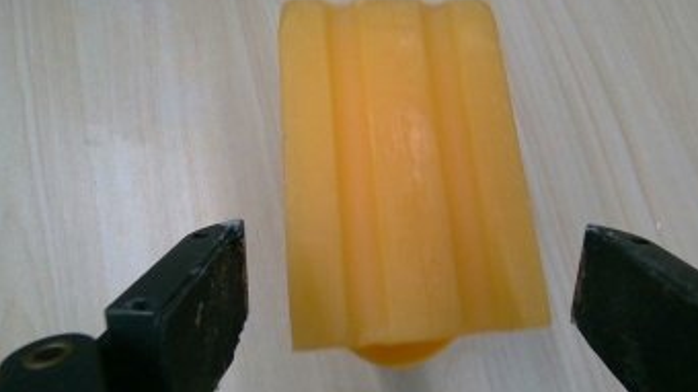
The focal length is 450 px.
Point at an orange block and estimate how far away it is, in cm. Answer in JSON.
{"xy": [413, 253], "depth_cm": 12.2}
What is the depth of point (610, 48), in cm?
25.1
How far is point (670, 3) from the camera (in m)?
0.26
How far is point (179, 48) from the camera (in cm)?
22.8
